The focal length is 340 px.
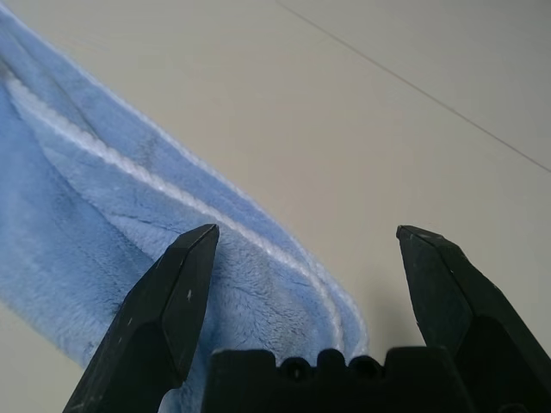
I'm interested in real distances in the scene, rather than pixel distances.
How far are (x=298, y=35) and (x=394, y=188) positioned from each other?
0.711 feet

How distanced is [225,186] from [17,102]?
11.9 cm

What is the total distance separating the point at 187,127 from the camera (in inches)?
9.41

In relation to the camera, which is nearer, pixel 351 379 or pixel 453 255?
pixel 351 379

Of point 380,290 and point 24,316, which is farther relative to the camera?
point 380,290

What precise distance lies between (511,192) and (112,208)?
31.9cm

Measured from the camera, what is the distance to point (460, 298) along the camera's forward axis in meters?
0.082

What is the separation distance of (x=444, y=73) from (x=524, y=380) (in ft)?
1.416

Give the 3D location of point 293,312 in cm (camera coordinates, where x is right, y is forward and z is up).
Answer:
(1.0, 15.6, -4.8)

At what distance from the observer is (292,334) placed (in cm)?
15.2

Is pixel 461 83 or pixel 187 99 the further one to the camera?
pixel 461 83

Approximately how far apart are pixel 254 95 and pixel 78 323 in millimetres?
212

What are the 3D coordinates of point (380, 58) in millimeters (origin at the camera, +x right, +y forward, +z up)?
(126, 390, 173)

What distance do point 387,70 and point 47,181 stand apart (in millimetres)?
350

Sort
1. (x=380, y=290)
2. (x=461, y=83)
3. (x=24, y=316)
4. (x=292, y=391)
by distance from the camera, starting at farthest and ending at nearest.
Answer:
(x=461, y=83) → (x=380, y=290) → (x=24, y=316) → (x=292, y=391)

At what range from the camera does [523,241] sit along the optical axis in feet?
0.856

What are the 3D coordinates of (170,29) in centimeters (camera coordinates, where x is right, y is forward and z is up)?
(-9.4, 31.2, 16.5)

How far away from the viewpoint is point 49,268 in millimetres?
146

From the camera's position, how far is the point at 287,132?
0.266 meters

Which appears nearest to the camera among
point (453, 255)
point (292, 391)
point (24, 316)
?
point (292, 391)

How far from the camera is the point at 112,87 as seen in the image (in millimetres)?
243

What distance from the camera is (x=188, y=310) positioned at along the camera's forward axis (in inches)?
3.72

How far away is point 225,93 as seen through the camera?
276 mm
